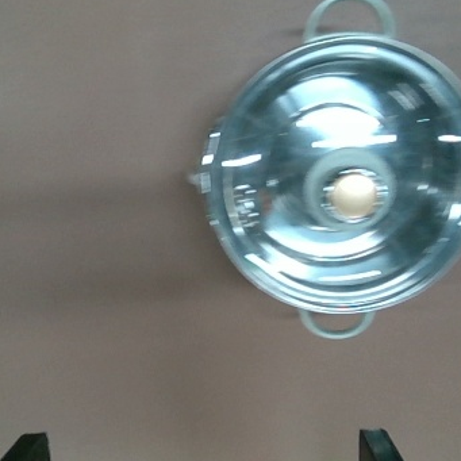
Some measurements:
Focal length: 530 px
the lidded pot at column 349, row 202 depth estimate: 40 cm
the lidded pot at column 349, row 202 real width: 24 cm
